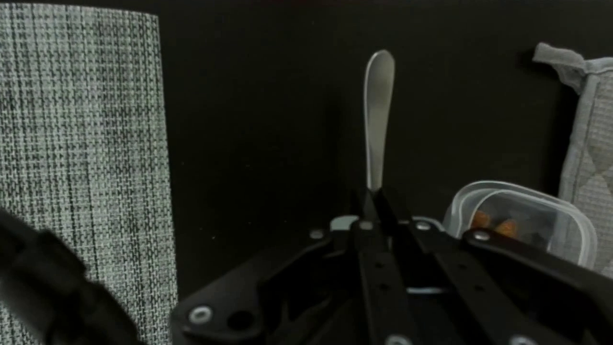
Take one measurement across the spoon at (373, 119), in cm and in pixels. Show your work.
Physical size ~ 1.3 cm
Endpoints: (363, 118), (388, 121)
Size in the image = sqrt((388 - 363)**2 + (121 - 118)**2) = 25 px
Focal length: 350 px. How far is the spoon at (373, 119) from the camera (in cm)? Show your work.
Distance = focal length * physical size / size in the image = 350 * 1.3 / 25 = 18.2 cm
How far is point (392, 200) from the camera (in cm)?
15.3
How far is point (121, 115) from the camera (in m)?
0.176
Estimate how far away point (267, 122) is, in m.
0.192
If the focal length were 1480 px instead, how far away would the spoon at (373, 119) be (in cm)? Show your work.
Distance = focal length * physical size / size in the image = 1480 * 1.3 / 25 = 77.0 cm
